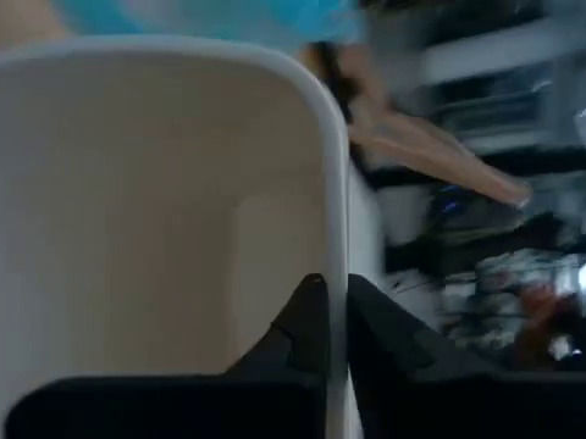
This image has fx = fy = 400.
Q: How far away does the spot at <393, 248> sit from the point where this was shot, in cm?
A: around 93.6 cm
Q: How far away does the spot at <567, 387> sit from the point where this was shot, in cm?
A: around 3.5 cm
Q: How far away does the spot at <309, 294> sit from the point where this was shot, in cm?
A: around 9.0 cm
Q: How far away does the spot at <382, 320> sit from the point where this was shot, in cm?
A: around 7.6 cm
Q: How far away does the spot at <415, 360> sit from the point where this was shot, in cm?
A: around 6.1 cm
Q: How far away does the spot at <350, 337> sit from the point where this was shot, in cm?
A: around 9.0 cm
